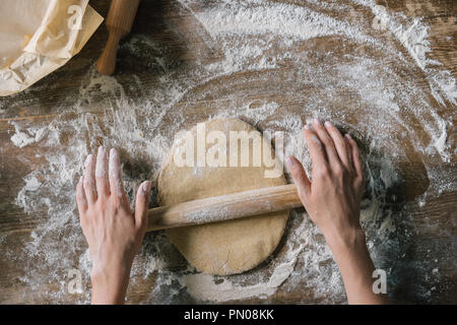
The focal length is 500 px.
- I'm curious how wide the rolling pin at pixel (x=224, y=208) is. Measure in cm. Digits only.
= 3
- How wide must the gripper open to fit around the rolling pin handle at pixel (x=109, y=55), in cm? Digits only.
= 2
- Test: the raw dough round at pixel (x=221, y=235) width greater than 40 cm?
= no
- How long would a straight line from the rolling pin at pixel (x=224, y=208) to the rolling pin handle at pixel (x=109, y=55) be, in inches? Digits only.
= 12
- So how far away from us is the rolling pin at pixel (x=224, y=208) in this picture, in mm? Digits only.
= 764
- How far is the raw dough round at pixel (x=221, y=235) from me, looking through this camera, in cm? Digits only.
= 79
